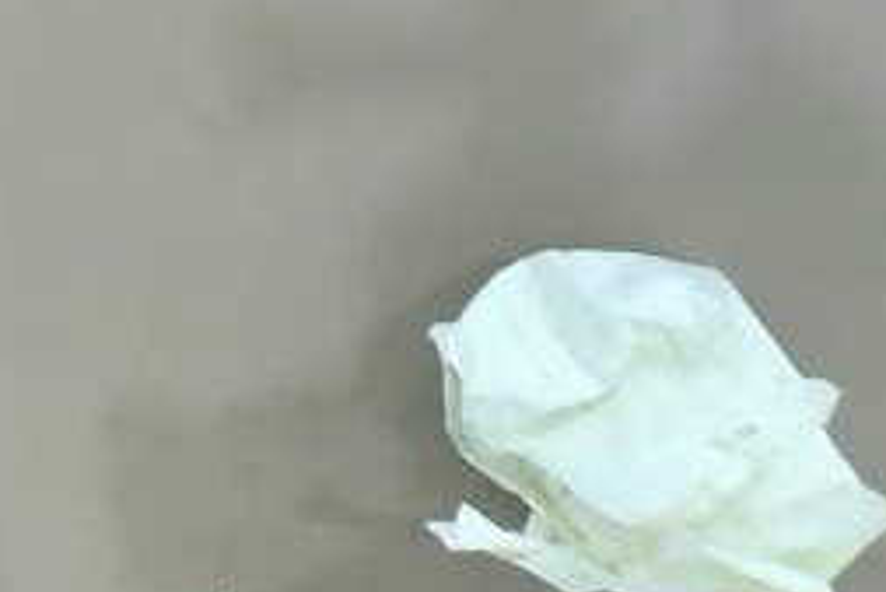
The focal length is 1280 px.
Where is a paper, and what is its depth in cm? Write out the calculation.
Location: (618, 387)
Endpoints: (448, 416), (829, 441)
Span in pixels = √((829 − 448)² + (441 − 416)²) = 382 px
Actual span ≈ 5.8 cm
Depth = focal length × actual span ÷ span in pixels = 1280 × 5.8 ÷ 382 = 19.4 cm
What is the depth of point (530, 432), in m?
0.188
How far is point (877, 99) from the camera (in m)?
0.203
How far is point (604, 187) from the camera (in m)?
0.202
